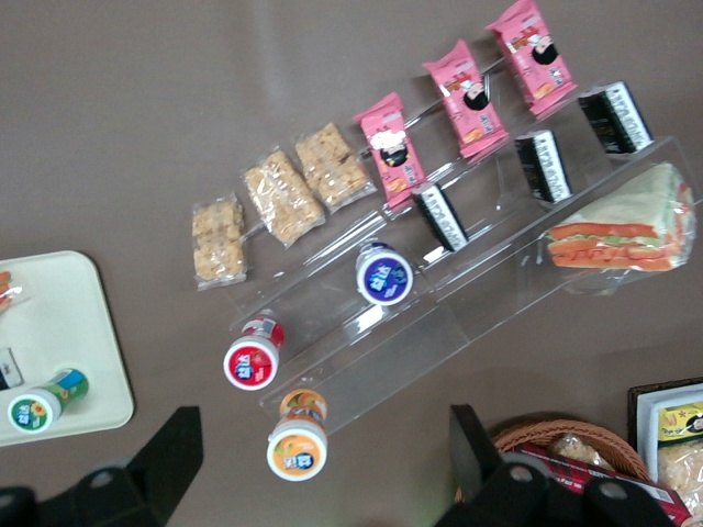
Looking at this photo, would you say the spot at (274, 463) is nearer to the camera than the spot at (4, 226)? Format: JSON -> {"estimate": true}
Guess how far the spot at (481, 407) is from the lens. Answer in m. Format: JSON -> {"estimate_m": 0.643}
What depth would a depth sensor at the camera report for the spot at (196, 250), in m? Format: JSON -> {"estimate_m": 0.539}
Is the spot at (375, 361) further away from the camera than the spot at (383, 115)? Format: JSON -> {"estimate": true}
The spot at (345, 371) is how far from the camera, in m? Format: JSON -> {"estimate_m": 0.622}
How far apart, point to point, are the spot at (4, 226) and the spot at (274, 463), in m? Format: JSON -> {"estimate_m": 0.496}
